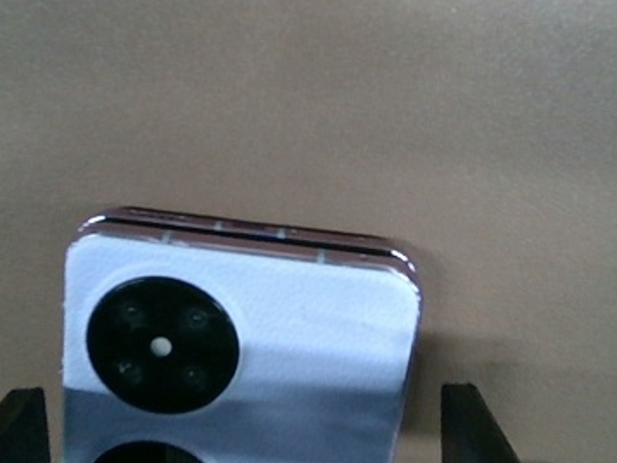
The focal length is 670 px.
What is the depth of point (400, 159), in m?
0.140
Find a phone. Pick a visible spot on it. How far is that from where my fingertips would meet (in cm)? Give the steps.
Where the fingertips would meet: pixel (245, 398), depth ≈ 16.4 cm
Phone: pixel (237, 351), depth ≈ 13.4 cm
Forward = object depth − fingertip depth = 13.4 − 16.4 = -3.0 cm
Right of the fingertips ≈ 0.0 cm
Down from the fingertips ≈ -2.0 cm
Total distance = √(forward² + right² + down²) = √((-3.0)² + 0.0² + (-2.0)²) = 3.6 cm
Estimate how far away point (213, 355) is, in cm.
13.4
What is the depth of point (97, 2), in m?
0.135
